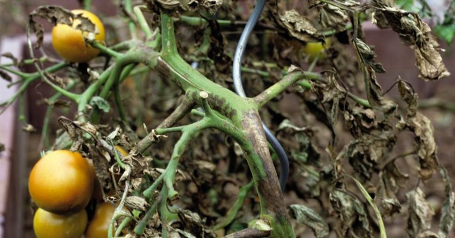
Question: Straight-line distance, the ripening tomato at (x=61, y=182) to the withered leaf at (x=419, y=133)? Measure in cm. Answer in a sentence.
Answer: The estimated distance from the withered leaf at (x=419, y=133) to the ripening tomato at (x=61, y=182) is 29.8 cm.

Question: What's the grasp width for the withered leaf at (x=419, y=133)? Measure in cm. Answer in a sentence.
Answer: The true width of the withered leaf at (x=419, y=133) is 3.0 cm.

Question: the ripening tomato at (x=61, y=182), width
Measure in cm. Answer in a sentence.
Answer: From the image, the width of the ripening tomato at (x=61, y=182) is estimated at 5.2 cm.

